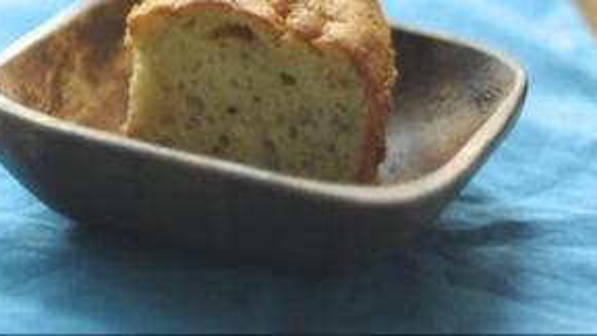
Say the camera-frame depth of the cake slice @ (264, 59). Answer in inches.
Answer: 25.7 in.
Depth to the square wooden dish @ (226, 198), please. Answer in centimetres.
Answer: 62.5 cm.
